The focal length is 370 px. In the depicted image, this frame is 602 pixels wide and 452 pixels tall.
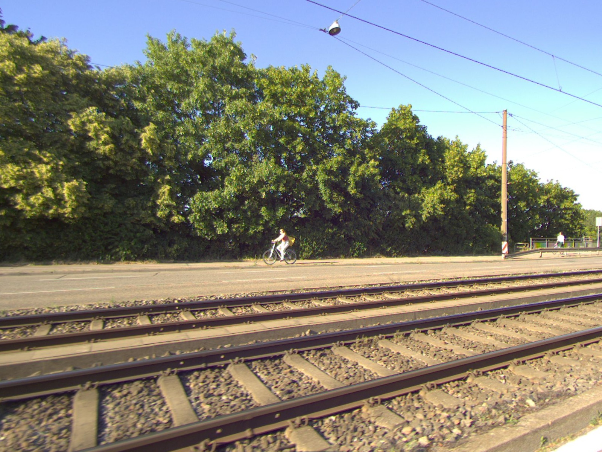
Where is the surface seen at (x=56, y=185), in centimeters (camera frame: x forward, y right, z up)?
(1672, -1059, 170)

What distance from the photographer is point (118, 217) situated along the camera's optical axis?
19300 millimetres

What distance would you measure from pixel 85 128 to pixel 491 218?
3390cm

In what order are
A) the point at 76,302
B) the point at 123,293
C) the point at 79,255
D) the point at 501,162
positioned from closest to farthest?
the point at 76,302 < the point at 123,293 < the point at 79,255 < the point at 501,162

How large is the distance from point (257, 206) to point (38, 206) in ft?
34.7

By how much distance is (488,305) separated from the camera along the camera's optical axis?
699 centimetres

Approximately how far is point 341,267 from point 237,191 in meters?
7.19

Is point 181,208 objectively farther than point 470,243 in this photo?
No

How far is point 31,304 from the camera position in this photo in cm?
788

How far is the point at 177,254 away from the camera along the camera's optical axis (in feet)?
66.0

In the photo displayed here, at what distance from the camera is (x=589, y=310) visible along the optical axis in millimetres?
6741

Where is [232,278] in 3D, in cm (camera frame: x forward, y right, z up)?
(1252, -228, -169)

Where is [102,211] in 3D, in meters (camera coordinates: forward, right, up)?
(18.45, -9.52, 0.69)

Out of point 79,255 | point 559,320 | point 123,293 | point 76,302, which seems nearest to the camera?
point 559,320

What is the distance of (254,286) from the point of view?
1021 cm

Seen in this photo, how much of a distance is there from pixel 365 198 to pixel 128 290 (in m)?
17.4

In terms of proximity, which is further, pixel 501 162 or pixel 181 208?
pixel 501 162

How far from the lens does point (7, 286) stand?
11078 millimetres

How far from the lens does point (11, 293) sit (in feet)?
30.9

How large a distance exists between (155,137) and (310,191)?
8925 millimetres

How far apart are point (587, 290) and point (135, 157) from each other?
19563 millimetres

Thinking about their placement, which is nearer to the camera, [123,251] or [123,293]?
[123,293]

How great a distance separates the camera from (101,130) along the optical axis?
1853 centimetres
